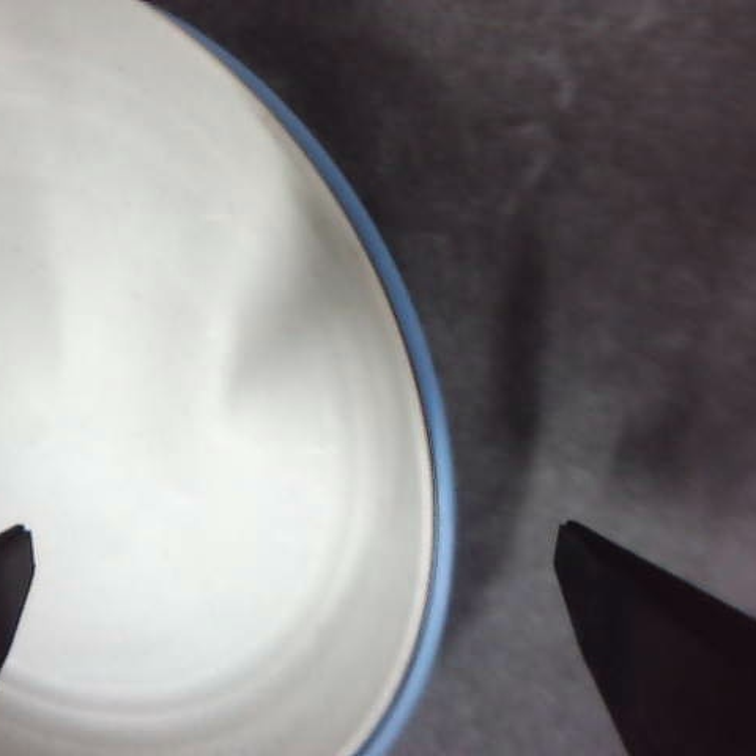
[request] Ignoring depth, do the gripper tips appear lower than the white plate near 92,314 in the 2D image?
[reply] Yes.
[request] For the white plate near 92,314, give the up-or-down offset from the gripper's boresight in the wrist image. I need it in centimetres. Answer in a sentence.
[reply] In the gripper's frame, the white plate near 92,314 sits relative to its pointing line, up or down, at 2.2 cm up.
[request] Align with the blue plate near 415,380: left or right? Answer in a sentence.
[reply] Relative to the gripper, the blue plate near 415,380 is on the right.
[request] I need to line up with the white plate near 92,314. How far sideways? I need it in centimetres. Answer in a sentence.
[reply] The lateral move that lines the hand up with the white plate near 92,314 is 5.1 cm left.
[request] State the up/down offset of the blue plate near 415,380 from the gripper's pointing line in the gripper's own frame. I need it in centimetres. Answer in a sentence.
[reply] Measured in the wrist cam image, the blue plate near 415,380's vertical distance from the end effector's aim line is 2.0 cm up.
